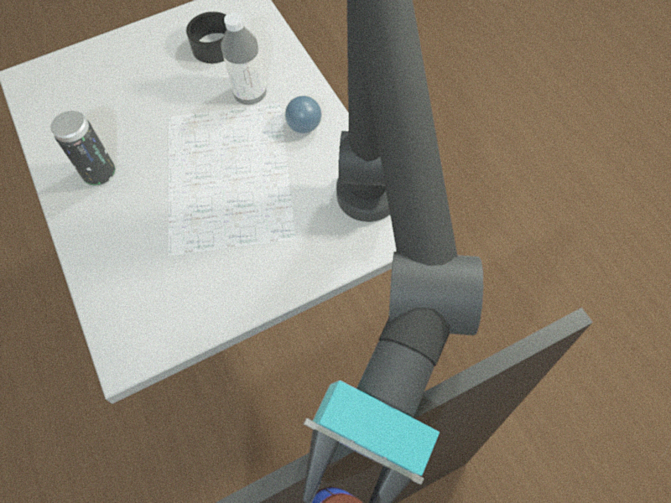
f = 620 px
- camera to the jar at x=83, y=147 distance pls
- About 98.9 cm.
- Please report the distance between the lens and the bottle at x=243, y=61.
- About 106.1 cm.
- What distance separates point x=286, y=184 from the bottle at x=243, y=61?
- About 22.4 cm.
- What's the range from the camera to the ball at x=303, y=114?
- About 106.4 cm.
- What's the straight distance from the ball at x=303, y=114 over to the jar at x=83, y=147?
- About 36.4 cm.
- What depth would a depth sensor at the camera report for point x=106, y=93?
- About 118.3 cm.
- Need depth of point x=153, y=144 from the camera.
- About 112.0 cm.
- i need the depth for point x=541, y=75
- About 209.2 cm.
